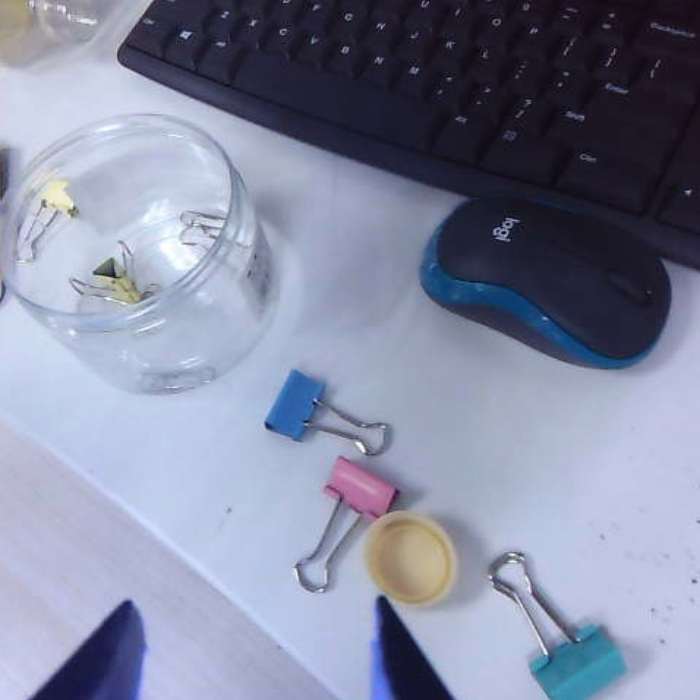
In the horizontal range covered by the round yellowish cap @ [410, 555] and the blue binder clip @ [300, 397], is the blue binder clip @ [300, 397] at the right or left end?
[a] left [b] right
a
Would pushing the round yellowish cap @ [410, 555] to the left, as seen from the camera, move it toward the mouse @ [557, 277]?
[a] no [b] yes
a
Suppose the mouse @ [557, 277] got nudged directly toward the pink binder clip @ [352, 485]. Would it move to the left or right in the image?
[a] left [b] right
a
